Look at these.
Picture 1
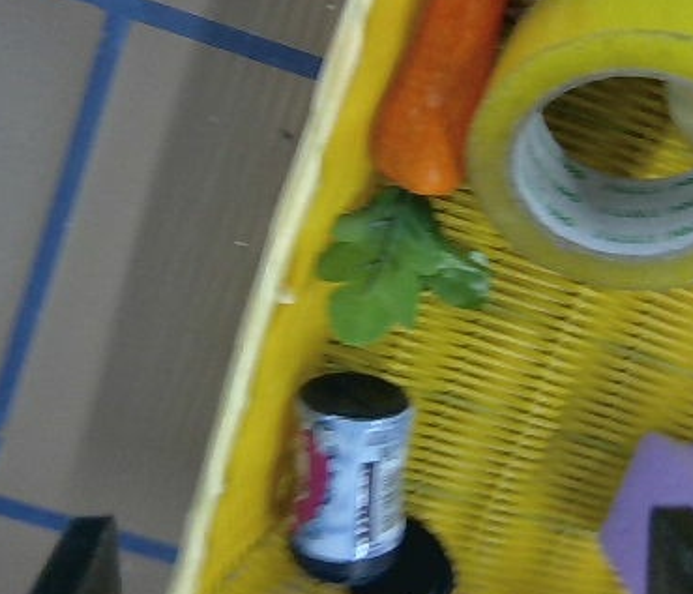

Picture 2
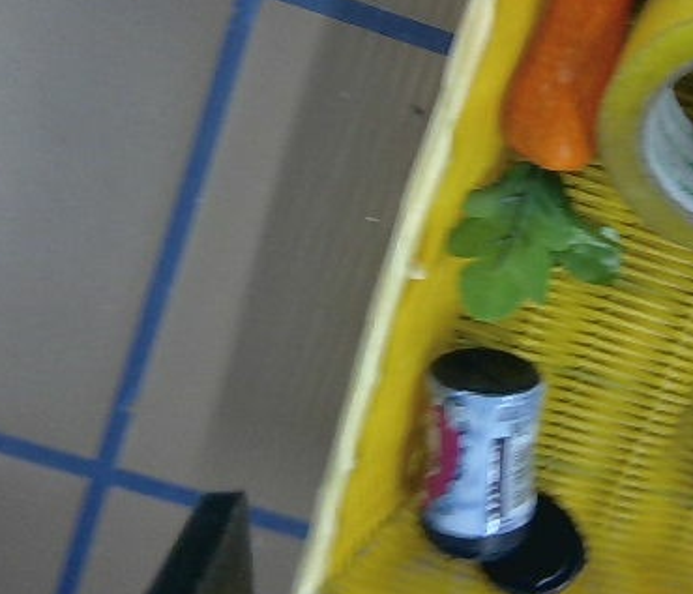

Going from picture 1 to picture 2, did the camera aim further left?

yes

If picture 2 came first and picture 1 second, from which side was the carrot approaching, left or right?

right

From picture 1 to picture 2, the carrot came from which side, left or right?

left

